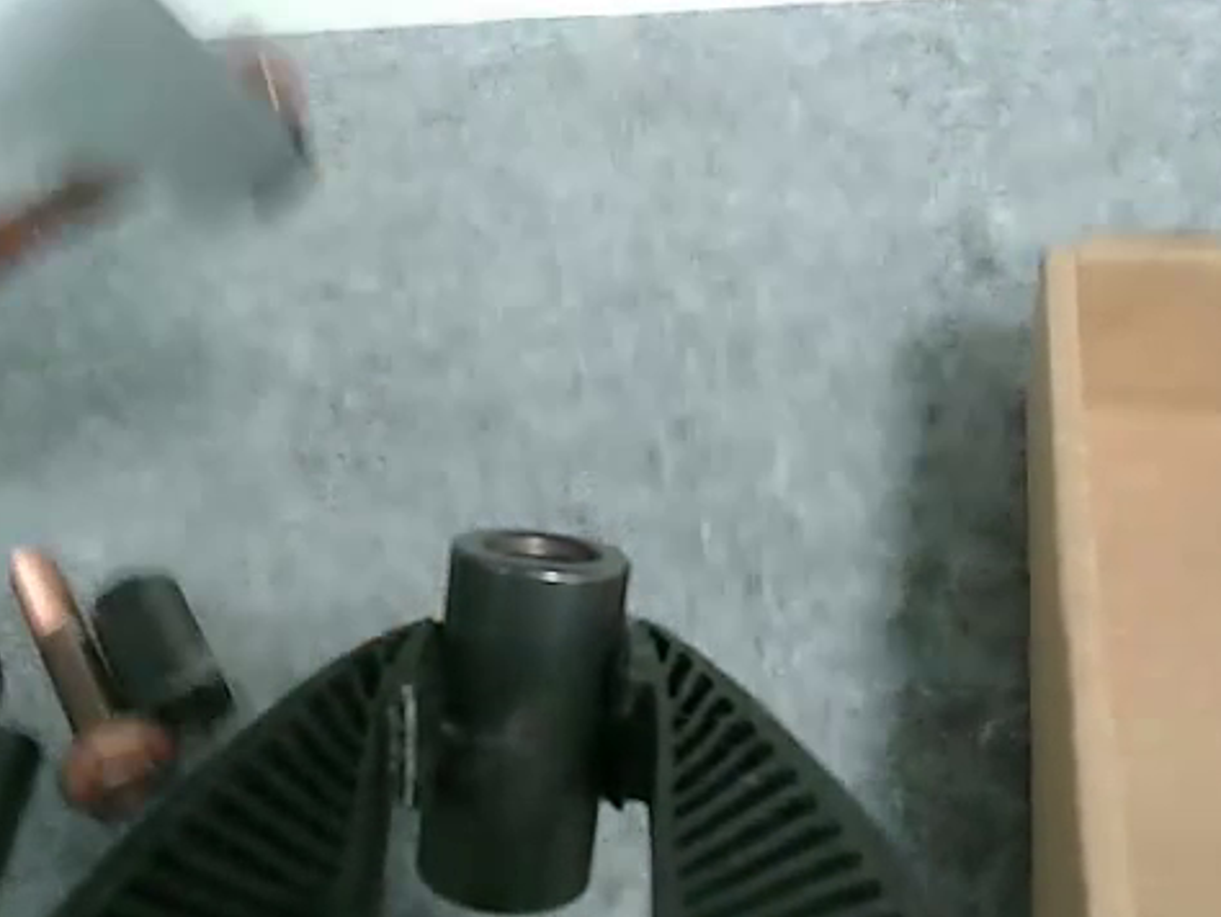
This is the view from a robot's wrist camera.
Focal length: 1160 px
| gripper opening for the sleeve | 17 mm |
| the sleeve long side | 40 mm |
